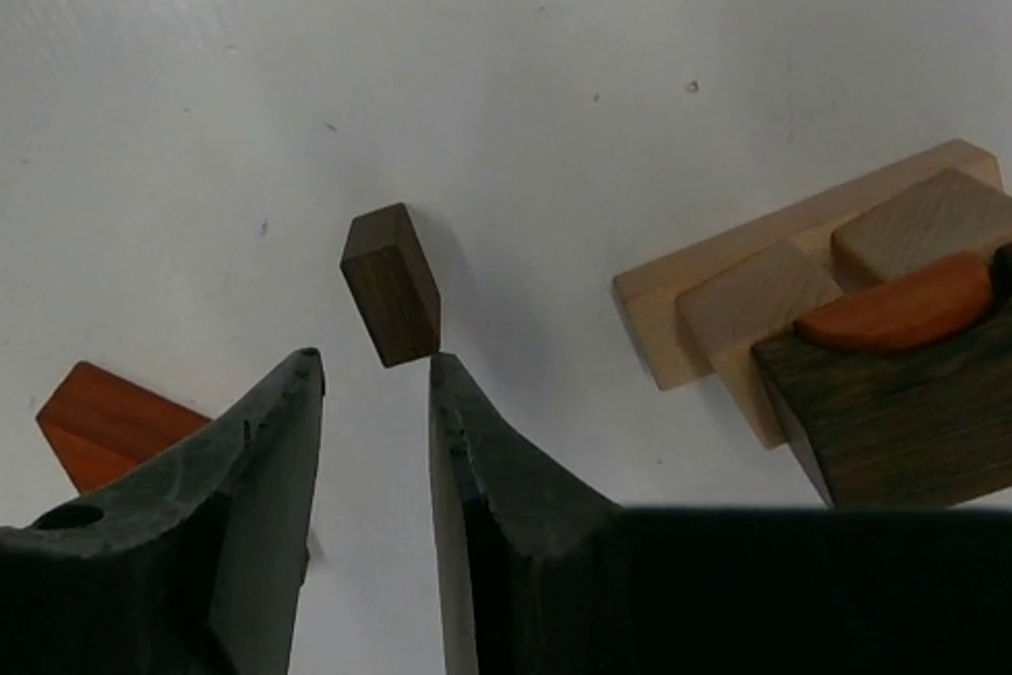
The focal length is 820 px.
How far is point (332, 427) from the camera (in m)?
0.241
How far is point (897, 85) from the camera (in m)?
0.191
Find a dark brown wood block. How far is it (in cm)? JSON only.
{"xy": [388, 272], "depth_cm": 18.7}
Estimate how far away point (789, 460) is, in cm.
23.8
